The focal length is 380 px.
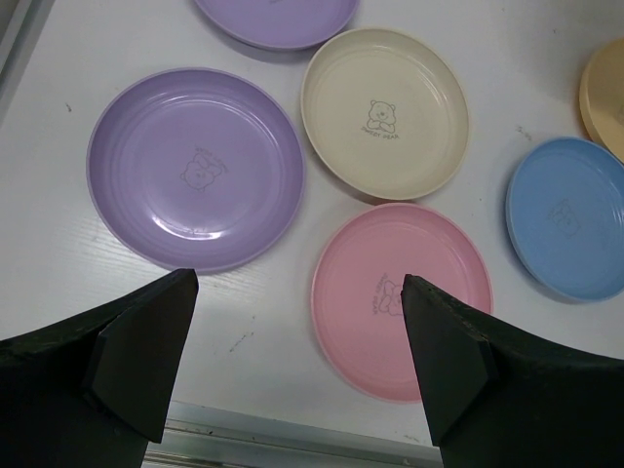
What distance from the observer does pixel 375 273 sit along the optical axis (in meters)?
0.404

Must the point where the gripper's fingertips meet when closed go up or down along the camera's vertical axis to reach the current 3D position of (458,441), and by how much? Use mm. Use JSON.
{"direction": "down", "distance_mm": 32}

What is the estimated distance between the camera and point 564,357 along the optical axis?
6.8 cm

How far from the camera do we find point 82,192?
352mm

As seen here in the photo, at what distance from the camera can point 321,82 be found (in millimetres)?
420

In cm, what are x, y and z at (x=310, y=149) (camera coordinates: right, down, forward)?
(-0.2, -9.4, 40.9)

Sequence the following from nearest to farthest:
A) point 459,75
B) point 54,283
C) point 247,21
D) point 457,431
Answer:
point 457,431 → point 54,283 → point 247,21 → point 459,75

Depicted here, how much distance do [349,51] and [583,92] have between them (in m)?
0.314

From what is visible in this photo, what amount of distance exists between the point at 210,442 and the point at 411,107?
41.0 cm

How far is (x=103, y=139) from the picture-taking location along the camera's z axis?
348 mm

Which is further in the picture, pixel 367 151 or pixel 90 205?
pixel 367 151

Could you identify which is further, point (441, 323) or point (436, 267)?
point (436, 267)

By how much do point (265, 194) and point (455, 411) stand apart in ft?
1.038

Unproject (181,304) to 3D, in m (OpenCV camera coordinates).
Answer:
(-0.046, 0.024, 0.135)

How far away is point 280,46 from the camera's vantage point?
40.1cm

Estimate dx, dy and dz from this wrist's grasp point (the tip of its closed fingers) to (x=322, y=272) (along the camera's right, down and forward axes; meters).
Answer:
(0.016, 0.019, 0.239)

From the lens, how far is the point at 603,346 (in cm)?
45.7

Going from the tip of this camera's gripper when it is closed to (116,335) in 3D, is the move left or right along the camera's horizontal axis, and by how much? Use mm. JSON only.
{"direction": "left", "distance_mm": 40}

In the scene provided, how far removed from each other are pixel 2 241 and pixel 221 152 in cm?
20.8

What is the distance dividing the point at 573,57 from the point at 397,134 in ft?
0.988

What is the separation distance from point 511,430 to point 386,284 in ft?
1.114

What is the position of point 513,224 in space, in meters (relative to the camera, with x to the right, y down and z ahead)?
(0.229, -0.015, 0.432)

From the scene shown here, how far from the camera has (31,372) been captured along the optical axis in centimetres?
6.4

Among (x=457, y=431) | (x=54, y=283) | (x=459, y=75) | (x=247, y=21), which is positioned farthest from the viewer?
(x=459, y=75)

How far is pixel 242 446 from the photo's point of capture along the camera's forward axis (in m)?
0.355

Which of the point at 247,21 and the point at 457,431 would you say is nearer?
the point at 457,431

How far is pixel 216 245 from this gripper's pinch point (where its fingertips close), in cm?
23.5
